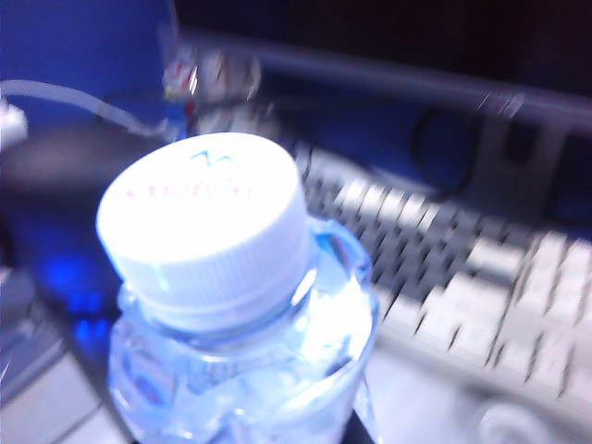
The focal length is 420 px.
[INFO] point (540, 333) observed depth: 28.5 centimetres
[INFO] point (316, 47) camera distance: 34.4 centimetres
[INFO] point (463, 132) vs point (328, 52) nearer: point (328, 52)
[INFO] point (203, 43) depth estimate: 43.3 centimetres
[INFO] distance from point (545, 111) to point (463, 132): 15.8 centimetres
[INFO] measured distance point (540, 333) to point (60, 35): 62.6 centimetres
